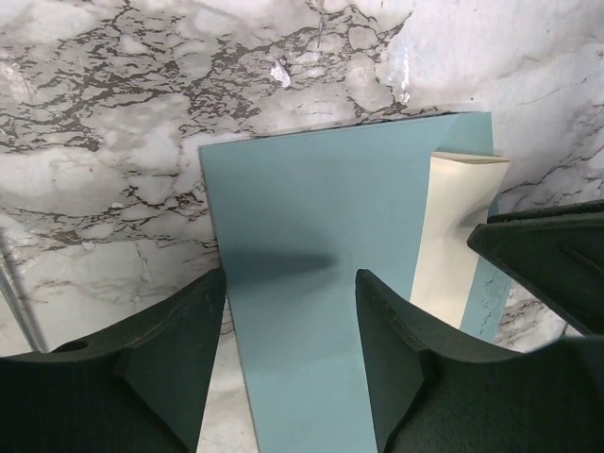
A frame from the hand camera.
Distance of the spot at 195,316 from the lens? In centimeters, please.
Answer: 10.9 centimeters
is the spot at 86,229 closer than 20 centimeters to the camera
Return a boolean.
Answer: True
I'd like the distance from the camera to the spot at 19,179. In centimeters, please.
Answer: 11.6 centimeters
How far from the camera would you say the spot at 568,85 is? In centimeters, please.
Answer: 18.9 centimeters
